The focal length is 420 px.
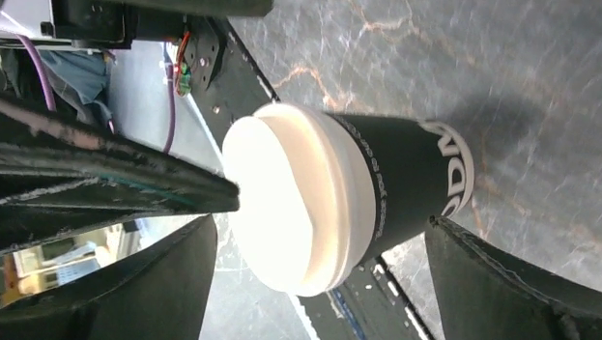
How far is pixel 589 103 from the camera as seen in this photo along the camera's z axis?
180 mm

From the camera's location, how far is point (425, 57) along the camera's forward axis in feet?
0.813

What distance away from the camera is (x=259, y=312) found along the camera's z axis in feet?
1.501

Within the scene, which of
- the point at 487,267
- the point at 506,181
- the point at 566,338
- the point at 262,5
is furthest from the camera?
the point at 506,181

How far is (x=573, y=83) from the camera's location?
0.184 metres

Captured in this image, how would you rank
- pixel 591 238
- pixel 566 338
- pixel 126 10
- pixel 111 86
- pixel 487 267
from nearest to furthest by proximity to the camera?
pixel 566 338, pixel 487 267, pixel 591 238, pixel 126 10, pixel 111 86

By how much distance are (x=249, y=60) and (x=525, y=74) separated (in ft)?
0.897

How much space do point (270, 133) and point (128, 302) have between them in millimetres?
92

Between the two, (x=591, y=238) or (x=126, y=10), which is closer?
(x=591, y=238)

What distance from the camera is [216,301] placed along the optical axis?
546mm

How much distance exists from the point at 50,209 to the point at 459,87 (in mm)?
204

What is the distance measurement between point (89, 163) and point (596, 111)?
198mm

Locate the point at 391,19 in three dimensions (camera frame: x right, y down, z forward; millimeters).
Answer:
(58, -96, 265)

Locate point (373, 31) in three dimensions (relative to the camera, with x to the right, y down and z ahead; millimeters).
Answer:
(49, -93, 278)

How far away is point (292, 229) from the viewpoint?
0.532 feet

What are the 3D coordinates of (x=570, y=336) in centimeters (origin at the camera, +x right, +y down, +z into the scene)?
(4.1, 2.5, 6.0)

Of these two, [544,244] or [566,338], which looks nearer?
[566,338]

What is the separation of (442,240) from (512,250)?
0.117 m

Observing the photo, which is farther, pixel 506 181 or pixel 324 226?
pixel 506 181

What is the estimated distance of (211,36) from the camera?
451mm

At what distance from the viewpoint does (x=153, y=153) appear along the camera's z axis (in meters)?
0.101

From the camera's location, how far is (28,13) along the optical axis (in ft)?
1.261

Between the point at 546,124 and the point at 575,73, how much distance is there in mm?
26
